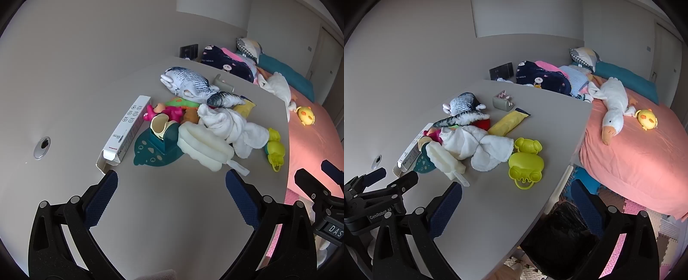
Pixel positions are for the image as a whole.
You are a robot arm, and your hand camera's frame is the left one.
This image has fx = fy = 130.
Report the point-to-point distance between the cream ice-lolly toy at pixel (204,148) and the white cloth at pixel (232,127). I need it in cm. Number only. 5.9
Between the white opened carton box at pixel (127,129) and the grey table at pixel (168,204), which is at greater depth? white opened carton box
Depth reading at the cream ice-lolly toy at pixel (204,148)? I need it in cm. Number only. 16.4
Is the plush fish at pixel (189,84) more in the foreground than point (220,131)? no
